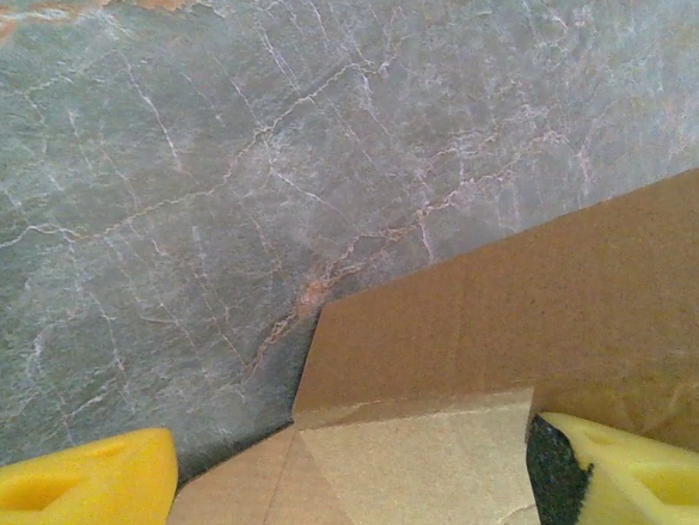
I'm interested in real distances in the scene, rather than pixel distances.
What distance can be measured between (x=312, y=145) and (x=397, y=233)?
50 mm

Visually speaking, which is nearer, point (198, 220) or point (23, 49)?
point (23, 49)

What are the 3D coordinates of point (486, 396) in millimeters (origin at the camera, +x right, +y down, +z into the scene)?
(27, 27, 94)

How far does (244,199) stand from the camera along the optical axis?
0.15 meters

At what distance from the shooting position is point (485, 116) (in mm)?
223

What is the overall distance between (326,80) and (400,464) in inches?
4.98

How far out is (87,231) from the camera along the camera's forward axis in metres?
0.12

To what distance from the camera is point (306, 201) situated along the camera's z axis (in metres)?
0.16

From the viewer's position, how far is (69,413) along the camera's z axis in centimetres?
11.8

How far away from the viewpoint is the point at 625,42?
32.0 centimetres

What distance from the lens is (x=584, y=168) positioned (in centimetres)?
28.7

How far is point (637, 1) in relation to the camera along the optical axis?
33.0 centimetres

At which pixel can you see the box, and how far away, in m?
(422, 468), 0.120 m

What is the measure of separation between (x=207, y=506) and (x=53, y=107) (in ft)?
0.38

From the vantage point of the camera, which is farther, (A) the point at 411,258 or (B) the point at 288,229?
(A) the point at 411,258

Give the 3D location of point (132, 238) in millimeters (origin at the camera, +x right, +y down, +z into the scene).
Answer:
(-59, -6, 126)

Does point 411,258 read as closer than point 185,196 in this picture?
No

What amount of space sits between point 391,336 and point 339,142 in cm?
7.6
